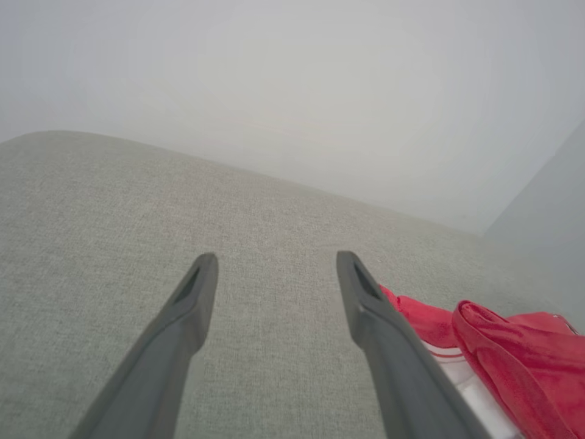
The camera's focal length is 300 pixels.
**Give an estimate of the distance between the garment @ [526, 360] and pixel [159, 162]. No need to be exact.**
0.41 m.

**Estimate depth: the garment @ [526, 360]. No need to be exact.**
0.19 m.

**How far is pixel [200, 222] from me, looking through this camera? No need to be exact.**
0.30 m.

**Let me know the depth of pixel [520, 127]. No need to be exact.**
0.64 m.

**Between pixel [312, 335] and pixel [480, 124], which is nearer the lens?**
Pixel [312, 335].

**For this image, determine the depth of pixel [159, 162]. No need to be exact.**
0.38 m.

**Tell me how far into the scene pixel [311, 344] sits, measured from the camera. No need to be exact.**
0.23 m.

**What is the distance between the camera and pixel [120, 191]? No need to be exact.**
0.30 m.

